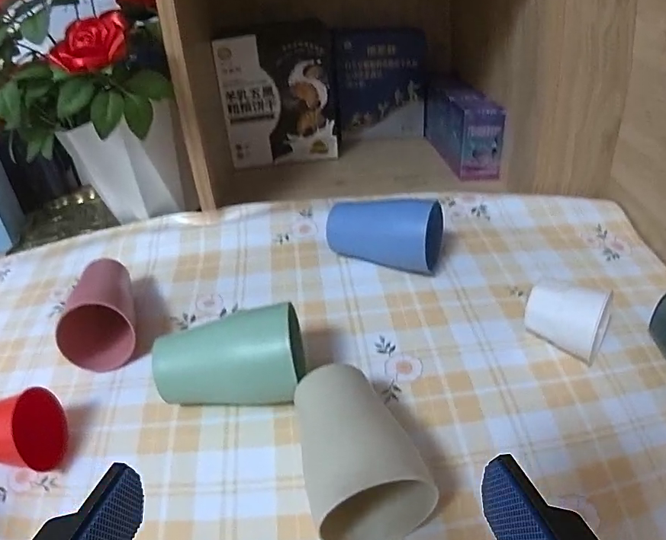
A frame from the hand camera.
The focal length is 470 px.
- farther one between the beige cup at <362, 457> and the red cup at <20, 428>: The red cup.
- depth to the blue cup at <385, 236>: 44cm.
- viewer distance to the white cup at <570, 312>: 35cm.
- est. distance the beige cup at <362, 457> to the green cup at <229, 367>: 12cm.
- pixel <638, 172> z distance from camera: 52cm.
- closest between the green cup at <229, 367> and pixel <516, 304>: The green cup at <229, 367>.
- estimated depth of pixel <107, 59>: 38cm.
